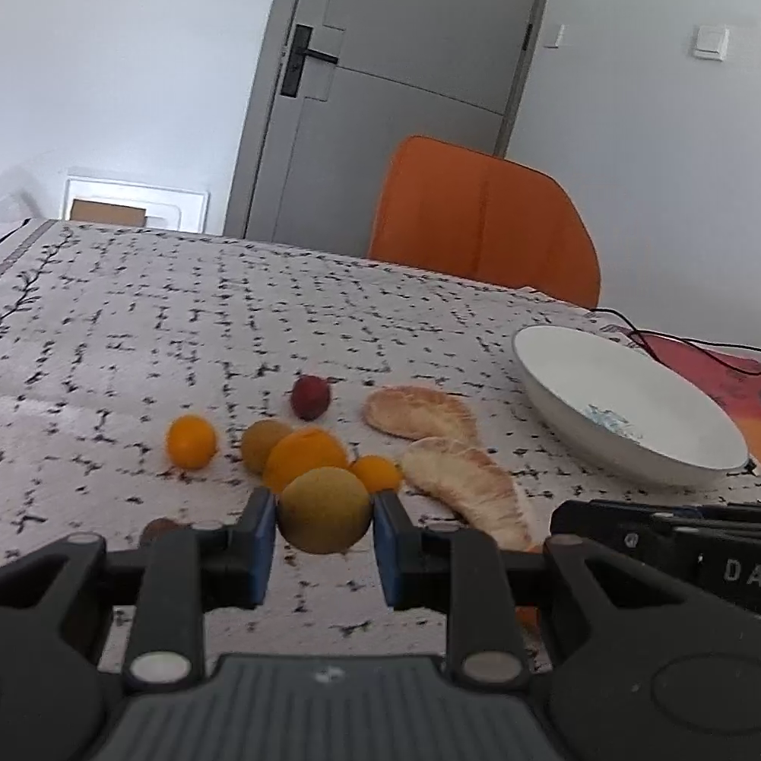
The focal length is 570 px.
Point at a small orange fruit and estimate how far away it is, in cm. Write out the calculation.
Location: (191, 438)
Edges: (191, 415), (191, 469)
Size in pixels = 469 − 415 = 54 px
Physical size ≈ 2.5 cm
Distance from the camera = focal length × physical size ÷ size in pixels = 570 × 2.5 ÷ 54 = 26.4 cm
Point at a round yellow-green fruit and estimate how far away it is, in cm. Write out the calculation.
Location: (326, 503)
Edges: (324, 467), (324, 553)
Size in pixels = 553 − 467 = 86 px
Physical size ≈ 2.4 cm
Distance from the camera = focal length × physical size ÷ size in pixels = 570 × 2.4 ÷ 86 = 15.9 cm
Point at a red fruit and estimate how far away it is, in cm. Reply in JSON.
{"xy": [309, 397], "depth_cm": 31.3}
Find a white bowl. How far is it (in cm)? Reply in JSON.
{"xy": [609, 400], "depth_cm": 43.3}
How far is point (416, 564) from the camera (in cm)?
9.9
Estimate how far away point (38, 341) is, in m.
0.311
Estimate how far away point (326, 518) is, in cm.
14.4
